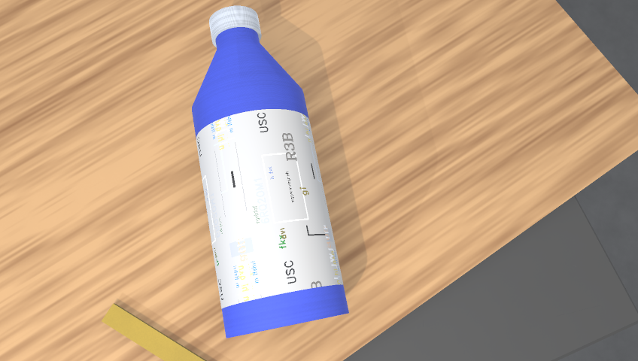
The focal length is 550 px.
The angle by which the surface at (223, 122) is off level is 26 degrees.
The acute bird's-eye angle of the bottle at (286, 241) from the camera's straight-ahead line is 16 degrees.
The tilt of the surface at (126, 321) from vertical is 90 degrees.
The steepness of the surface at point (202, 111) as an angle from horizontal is 50 degrees.
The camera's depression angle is 75 degrees.
